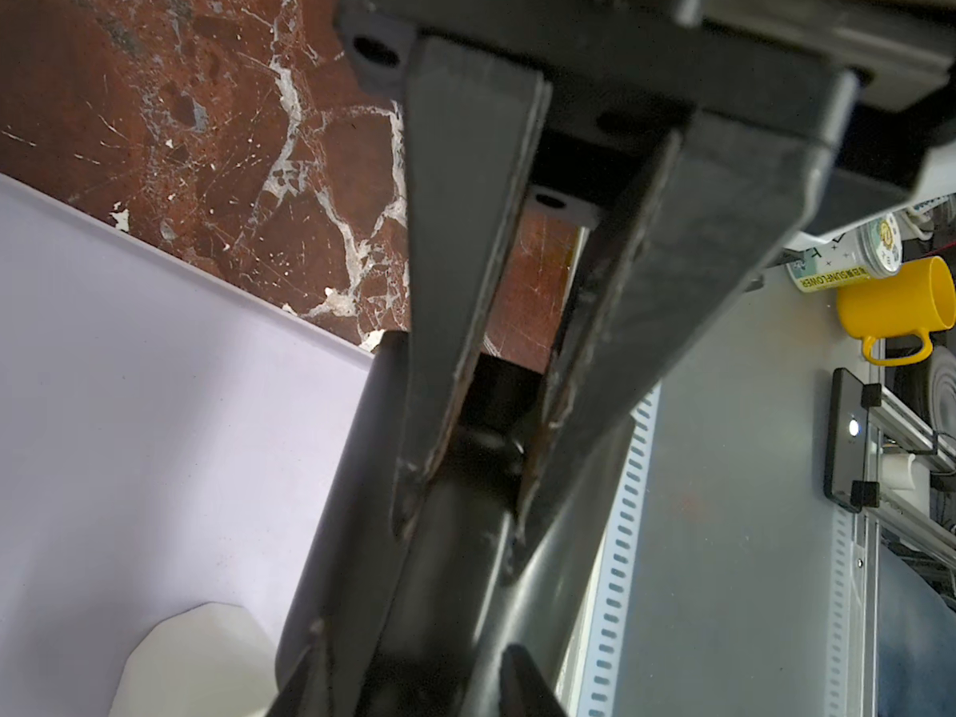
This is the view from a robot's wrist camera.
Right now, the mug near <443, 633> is 10 millimeters from the gripper tips.
